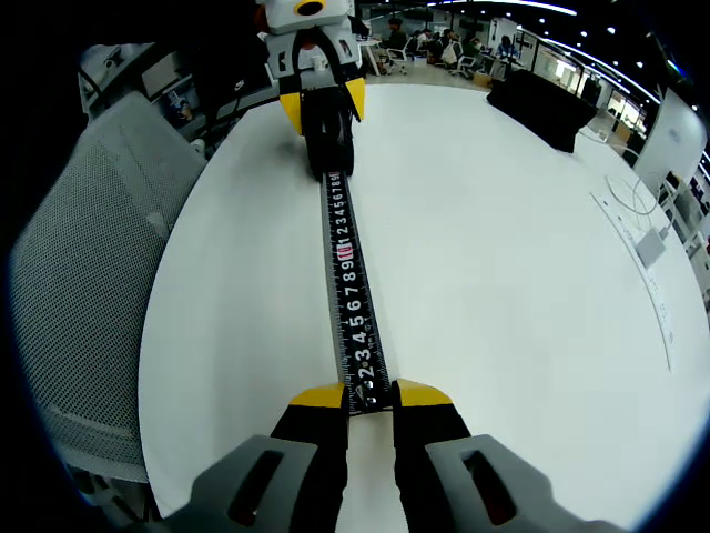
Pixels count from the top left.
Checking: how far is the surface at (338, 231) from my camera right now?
The z-distance from the camera to the surface at (338, 231) is 16.9 centimetres.
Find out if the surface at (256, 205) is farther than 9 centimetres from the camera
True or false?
true
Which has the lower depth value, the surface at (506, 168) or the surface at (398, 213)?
Weighing the surface at (506, 168) against the surface at (398, 213) for camera distance, the nearer is the surface at (398, 213).
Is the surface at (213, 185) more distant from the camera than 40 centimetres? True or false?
false
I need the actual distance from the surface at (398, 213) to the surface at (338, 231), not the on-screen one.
The surface at (398, 213) and the surface at (338, 231) sit about 5.4 centimetres from each other.
